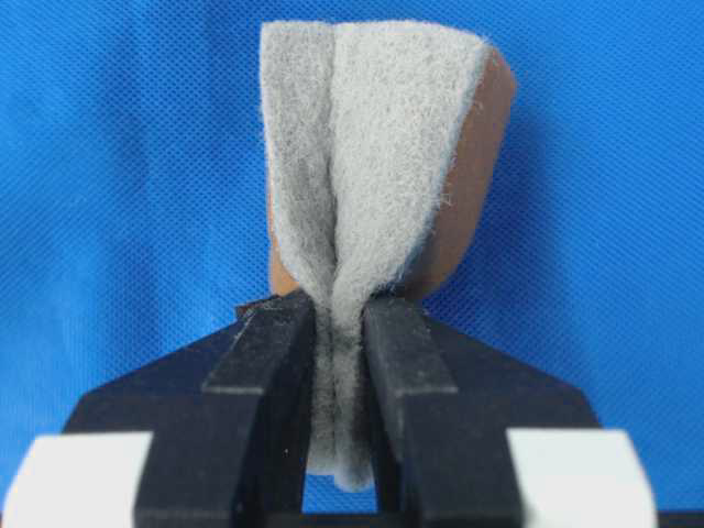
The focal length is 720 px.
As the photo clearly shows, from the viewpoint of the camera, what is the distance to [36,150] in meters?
0.19

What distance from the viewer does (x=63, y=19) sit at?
19.5cm

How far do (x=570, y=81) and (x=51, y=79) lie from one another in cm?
13.7

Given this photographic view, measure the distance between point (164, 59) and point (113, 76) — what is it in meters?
0.01

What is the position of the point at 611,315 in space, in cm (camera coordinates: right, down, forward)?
(6.3, 1.0, 17.1)

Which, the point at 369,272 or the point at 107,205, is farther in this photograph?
the point at 107,205

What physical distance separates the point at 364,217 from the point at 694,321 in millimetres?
85

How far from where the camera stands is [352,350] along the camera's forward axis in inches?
5.74

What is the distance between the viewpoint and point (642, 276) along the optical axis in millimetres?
171

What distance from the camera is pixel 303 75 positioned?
156 mm

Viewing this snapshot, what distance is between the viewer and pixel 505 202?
0.579 ft

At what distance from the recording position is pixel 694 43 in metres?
0.18

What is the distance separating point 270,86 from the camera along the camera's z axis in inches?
6.08

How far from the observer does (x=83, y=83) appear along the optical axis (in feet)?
0.63

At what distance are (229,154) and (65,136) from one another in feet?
0.15

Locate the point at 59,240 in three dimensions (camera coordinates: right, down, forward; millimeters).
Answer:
(-75, -9, 187)

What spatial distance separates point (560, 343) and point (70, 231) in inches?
5.01

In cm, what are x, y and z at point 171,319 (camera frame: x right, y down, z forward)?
(-4.5, 1.1, 18.1)
